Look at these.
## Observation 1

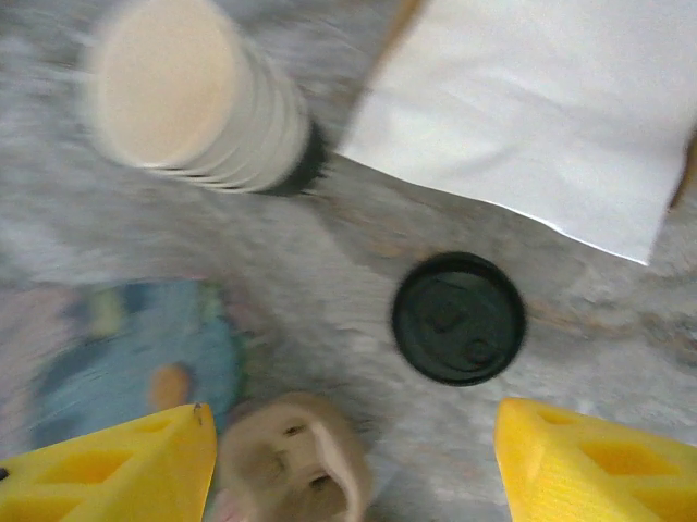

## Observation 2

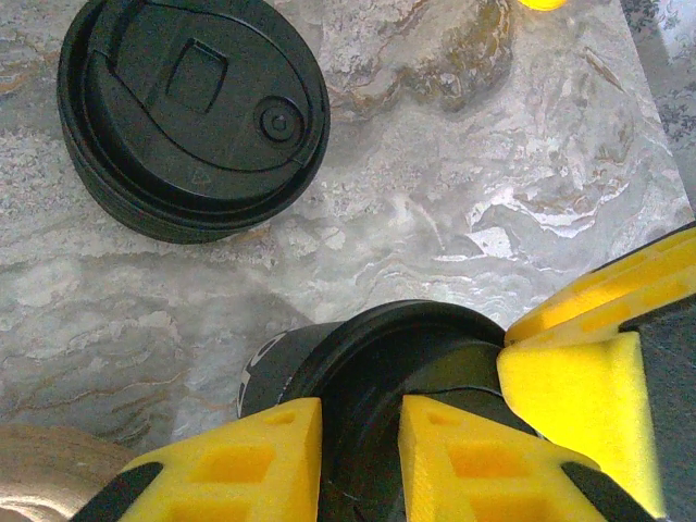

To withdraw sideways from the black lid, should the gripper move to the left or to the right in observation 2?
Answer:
right
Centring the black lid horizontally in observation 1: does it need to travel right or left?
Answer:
left
